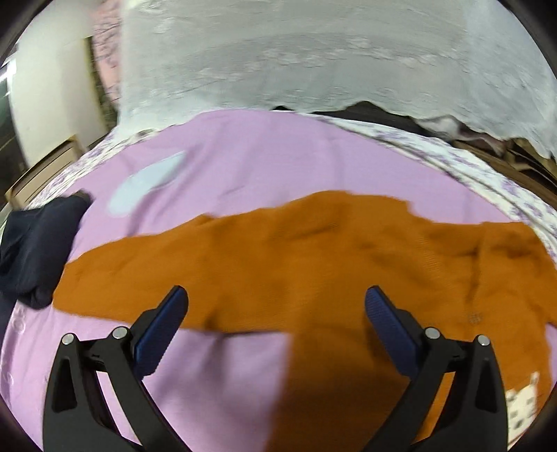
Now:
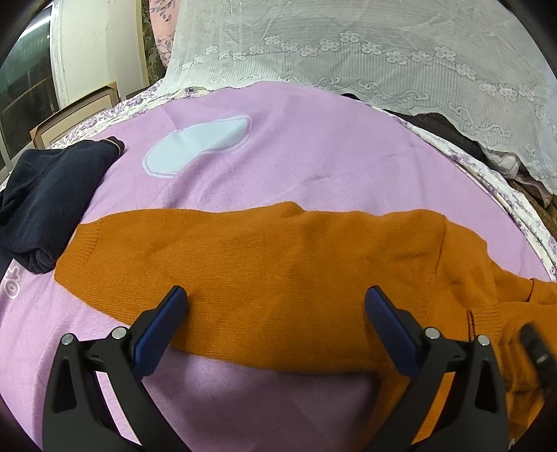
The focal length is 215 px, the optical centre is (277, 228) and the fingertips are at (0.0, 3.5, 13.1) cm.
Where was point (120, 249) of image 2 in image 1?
[97, 273]
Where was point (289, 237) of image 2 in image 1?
[201, 241]
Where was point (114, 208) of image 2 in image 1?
[90, 246]
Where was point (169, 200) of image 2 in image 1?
[128, 232]
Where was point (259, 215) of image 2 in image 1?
[183, 228]
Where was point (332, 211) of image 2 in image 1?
[242, 213]
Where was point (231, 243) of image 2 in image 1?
[167, 253]
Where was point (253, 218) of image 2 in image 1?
[180, 231]
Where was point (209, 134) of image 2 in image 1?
[155, 174]
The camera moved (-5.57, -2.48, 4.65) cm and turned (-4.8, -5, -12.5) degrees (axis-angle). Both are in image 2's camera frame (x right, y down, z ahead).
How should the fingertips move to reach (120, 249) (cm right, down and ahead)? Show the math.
Match in image 1: (97, 273)
Lens distortion: large, but it mostly cancels out here
Corrected for the turn = (97, 273) rotated by (4.8, 5, 12.5) degrees = (125, 217)
Parallax in y = 217 - 249 = -32 px
Pixels from centre = 217 - 228 = -11 px
Depth = (focal length * move down - pixels from centre * move ahead) / parallax = (215 * (-2.48) - (-11) * 4.65) / (-32) = (-533.2 - (-51.15)) / (-32) = -482.05 / (-32) = 15.1 cm
Right of the camera ≈ -13.8 cm
Down from the camera ≈ 1.8 cm
From the fingertips = (right, down, depth) - fingertips = (-13.8, 1.8, 15.1) - (0.0, 3.5, 13.1) = (-13.8, -1.7, 2.0) cm
If I closed now, would that point be between the fingertips? no
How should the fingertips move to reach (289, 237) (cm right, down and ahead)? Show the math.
Match in image 1: (201, 241)
Lens distortion: small
Corrected for the turn = (201, 241) rotated by (4.8, 5, 12.5) degrees = (222, 209)
Parallax in x = 222 - 289 = -67 px
Pixels from centre = 222 - 277 = -55 px
Depth = (focal length * move right - pixels from centre * move ahead) / parallax = (215 * (-5.57) - (-55) * 4.65) / (-67) = (-1197.55 - (-255.75)) / (-67) = -941.8 / (-67) = 14.1 cm
Right of the camera = (x - centre x) * depth / focal length = (289 - 277) * 14.1 / 215 = 0.8 cm
Down from the camera = (y - centre y) * depth / focal length = (237 - 228) * 14.1 / 215 = 0.6 cm
From the fingertips = (right, down, depth) - fingertips = (0.8, 0.6, 14.1) - (0.0, 3.5, 13.1) = (0.8, -2.9, 1.0) cm
If I closed now, would that point be between the fingertips? no
